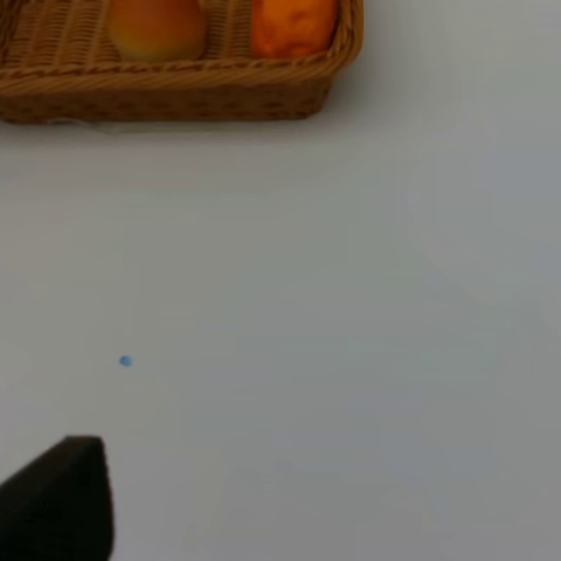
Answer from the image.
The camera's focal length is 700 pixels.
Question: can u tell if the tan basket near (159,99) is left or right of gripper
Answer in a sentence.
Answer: The side of the gripper that the tan basket near (159,99) is on is the left.

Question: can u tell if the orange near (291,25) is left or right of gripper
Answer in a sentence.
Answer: The side of the gripper that the orange near (291,25) is on is the left.

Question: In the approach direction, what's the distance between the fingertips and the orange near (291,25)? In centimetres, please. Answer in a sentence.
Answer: Looking down the gripper's axis, the fingertips are behind the orange near (291,25) by 37.3 cm.

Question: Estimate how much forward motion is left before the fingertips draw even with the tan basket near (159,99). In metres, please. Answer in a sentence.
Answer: For the fingertips to be even with the tan basket near (159,99), the arm must advance 0.370 m.

